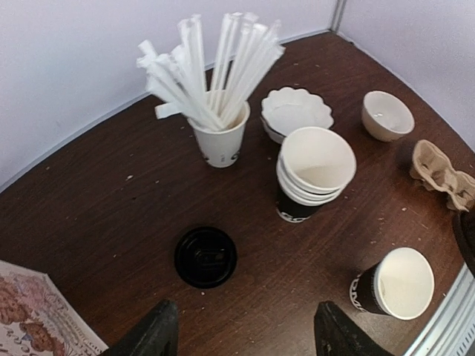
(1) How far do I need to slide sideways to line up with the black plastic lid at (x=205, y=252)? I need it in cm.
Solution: left 6.0 centimetres
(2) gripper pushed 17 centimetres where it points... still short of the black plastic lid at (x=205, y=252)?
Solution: yes
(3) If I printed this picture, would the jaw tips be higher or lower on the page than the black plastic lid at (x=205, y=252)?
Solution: lower
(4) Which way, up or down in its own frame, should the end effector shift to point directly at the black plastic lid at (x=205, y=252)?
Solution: down
